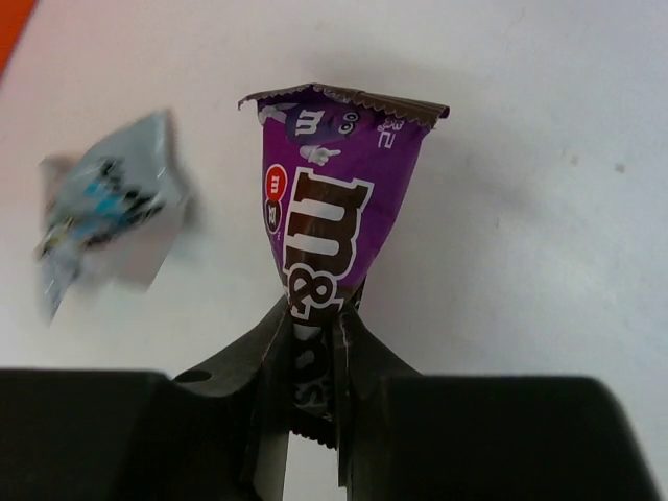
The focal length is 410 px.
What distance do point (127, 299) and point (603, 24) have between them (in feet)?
0.77

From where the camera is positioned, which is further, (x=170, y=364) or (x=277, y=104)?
(x=170, y=364)

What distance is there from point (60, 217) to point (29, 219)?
0.06 metres

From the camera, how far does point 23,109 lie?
210mm

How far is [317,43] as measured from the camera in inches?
6.55

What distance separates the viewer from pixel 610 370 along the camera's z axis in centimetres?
15.5

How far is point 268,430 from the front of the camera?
76 mm

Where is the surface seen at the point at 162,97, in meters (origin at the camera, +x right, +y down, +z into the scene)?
(-0.080, -0.074, 0.188)

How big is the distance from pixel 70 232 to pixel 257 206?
0.08 meters

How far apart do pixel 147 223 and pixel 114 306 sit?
0.199ft

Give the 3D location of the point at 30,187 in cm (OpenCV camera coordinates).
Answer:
(-16.3, -3.7, 21.7)

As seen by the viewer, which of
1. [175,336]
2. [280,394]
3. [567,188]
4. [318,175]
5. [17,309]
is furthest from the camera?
[17,309]

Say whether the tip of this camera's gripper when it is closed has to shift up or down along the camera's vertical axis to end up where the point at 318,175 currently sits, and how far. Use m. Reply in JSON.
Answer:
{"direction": "up", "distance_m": 0.040}

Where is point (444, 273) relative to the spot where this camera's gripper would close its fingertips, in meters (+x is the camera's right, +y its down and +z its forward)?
(0.051, -0.010, 0.017)

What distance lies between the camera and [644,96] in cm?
14.0

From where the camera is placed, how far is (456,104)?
0.16 metres

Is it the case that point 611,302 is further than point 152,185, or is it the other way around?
point 152,185

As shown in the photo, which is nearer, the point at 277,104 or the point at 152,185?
the point at 277,104

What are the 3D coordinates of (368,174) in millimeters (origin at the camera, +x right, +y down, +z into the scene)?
(10, -23, 116)

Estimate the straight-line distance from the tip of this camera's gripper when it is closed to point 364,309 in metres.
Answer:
0.04

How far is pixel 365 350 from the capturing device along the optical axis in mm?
91

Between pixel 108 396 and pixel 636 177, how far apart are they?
17.2cm

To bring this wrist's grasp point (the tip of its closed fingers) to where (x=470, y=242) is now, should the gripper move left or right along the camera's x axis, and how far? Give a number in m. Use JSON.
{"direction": "right", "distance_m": 0.060}

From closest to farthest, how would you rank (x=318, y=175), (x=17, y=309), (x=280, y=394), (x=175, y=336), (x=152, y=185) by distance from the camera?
(x=280, y=394)
(x=318, y=175)
(x=152, y=185)
(x=175, y=336)
(x=17, y=309)

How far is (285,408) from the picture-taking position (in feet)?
0.33

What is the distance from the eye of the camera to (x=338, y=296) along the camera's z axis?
0.405 ft

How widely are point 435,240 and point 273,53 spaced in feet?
0.34
